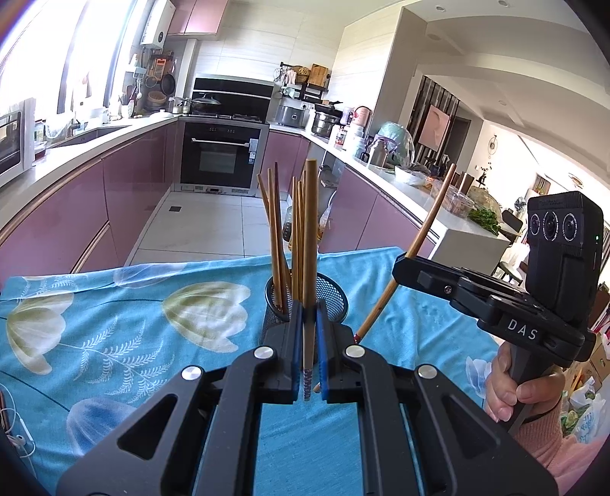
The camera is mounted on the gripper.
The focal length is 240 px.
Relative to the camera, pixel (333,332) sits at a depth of 9 centimetres.
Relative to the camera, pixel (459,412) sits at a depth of 4 centimetres.
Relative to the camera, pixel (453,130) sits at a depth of 321 centimetres.
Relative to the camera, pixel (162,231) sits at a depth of 150 centimetres.
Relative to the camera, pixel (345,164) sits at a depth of 131 centimetres.
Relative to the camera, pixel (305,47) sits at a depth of 194 centimetres.
